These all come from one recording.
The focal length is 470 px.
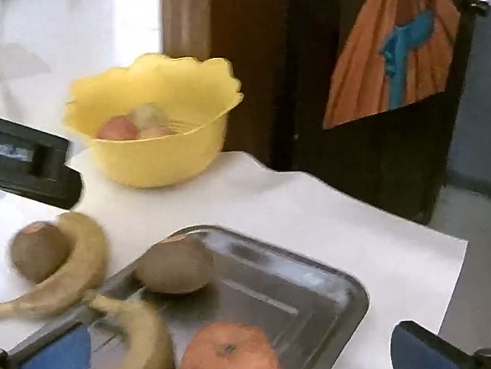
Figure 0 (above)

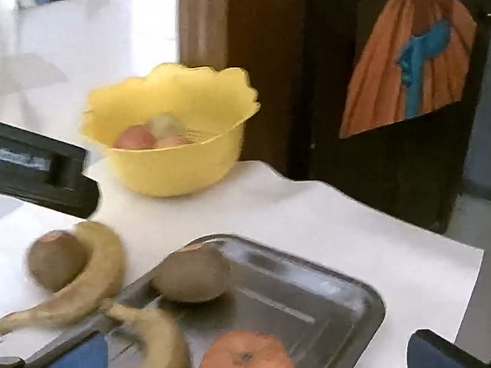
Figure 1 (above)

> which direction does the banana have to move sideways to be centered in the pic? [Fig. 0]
right
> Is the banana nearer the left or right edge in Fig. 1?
left
